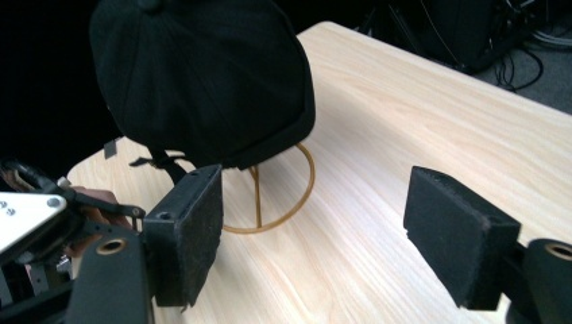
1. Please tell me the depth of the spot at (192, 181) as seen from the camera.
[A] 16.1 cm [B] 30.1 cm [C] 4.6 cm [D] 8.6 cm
D
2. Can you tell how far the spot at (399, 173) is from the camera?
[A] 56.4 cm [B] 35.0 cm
B
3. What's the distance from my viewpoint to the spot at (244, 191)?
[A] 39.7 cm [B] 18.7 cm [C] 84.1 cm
A
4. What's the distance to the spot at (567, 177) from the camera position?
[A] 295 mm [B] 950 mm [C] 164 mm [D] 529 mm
A
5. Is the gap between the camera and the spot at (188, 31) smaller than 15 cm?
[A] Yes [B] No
B
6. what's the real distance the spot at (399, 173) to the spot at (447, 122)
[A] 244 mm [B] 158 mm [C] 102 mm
C
